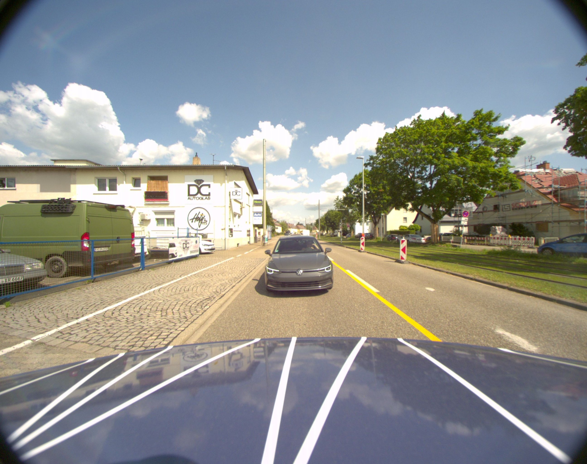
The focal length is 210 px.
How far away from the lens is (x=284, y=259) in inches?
222

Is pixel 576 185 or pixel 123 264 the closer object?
pixel 123 264

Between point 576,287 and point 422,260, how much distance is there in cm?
602

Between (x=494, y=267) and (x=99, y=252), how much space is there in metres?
16.4

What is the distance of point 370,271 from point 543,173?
122ft

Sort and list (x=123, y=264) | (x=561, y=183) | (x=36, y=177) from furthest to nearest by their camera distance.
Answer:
(x=561, y=183) → (x=36, y=177) → (x=123, y=264)

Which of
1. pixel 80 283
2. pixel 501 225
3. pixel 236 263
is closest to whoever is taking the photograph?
pixel 80 283

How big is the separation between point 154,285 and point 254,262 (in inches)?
226

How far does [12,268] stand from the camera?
4.28 m

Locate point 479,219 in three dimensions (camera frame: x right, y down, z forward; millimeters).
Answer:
(29124, -2393, 32525)

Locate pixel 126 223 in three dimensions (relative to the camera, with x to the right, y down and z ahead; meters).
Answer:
(-6.80, -0.43, 8.34)

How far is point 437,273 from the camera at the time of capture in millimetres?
8117

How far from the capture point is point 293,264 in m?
5.19

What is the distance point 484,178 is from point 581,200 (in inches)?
454

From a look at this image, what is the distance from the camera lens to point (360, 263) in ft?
35.1

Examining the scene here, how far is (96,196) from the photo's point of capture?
1790cm

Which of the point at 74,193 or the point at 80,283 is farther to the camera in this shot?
the point at 74,193

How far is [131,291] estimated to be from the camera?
5759 mm

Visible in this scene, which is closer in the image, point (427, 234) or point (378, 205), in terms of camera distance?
point (378, 205)

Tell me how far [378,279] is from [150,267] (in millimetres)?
9828

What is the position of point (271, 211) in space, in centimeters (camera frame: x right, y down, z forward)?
(-832, -809, 7468)

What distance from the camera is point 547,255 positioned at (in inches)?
493

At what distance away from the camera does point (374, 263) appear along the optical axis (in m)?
11.0
